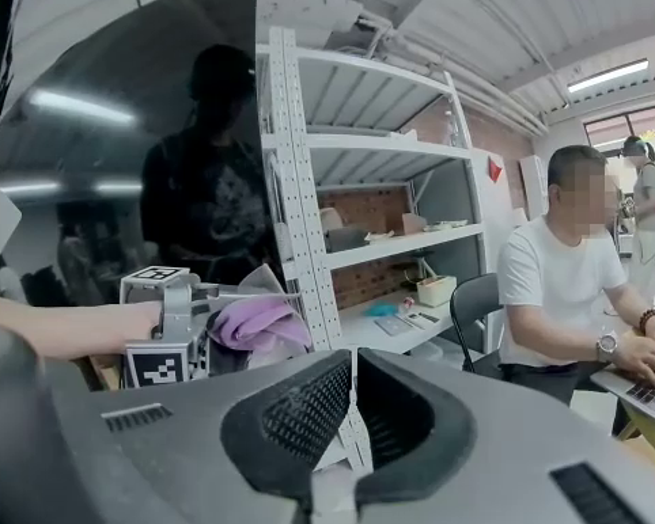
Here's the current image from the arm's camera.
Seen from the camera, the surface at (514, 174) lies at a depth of 2165 millimetres.
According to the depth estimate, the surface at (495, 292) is 776 millimetres from the camera.
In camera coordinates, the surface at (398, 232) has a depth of 1079 millimetres.
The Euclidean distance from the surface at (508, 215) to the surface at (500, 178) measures 272 millimetres.
